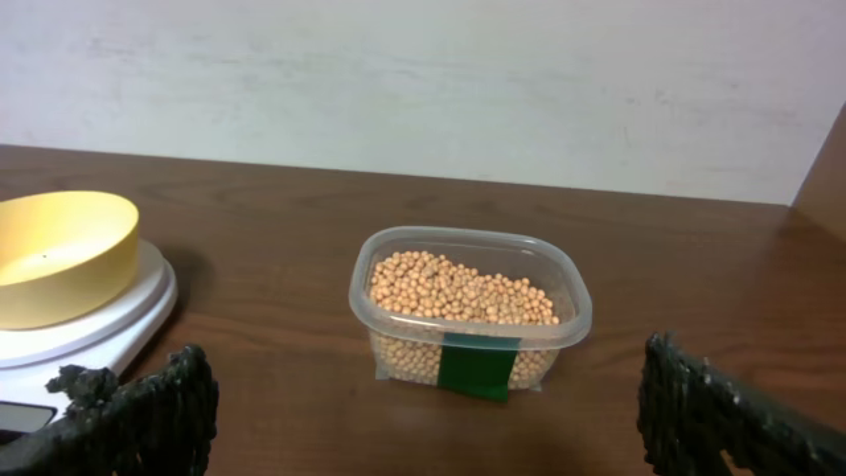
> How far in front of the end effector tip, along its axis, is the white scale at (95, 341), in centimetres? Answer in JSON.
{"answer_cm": 14.9}
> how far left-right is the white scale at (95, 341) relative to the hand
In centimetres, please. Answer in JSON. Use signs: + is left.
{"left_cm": 21.1}
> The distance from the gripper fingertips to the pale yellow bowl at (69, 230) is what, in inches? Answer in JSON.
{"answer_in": 14.2}
